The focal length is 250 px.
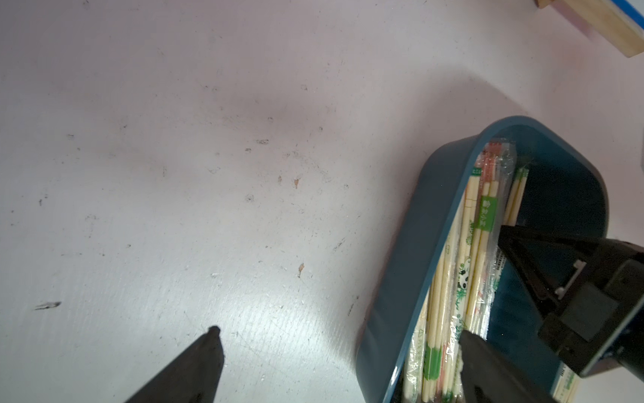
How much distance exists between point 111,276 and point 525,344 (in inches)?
13.35

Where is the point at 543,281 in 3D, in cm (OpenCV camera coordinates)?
(17.2, 5.8, 18.3)

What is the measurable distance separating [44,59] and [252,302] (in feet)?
0.580

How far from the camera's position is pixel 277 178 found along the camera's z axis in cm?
18.3

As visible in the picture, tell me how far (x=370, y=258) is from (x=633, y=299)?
5.96 inches

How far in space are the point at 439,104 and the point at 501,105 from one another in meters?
0.072

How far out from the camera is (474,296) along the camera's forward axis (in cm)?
21.6

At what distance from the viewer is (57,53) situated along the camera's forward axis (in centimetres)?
14.7

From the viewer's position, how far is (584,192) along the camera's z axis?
7.88 inches

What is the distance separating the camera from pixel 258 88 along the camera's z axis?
174mm

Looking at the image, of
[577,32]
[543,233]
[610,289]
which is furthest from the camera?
[577,32]

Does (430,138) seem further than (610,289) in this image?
Yes

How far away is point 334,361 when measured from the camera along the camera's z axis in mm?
209

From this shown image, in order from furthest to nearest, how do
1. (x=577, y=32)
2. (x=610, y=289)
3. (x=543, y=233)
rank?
(x=577, y=32), (x=543, y=233), (x=610, y=289)

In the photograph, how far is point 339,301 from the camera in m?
0.204

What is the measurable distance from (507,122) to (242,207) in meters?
0.185

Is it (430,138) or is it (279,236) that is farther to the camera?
(430,138)

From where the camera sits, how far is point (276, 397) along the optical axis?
19.9 centimetres

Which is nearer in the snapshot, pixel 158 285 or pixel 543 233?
pixel 158 285

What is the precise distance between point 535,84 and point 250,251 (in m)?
0.304

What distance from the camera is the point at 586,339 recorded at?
133mm

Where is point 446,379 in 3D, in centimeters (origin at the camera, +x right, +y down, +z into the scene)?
(11.2, 15.0, 21.6)

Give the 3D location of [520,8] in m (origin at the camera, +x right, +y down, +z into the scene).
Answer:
(0.185, -0.168, 0.226)
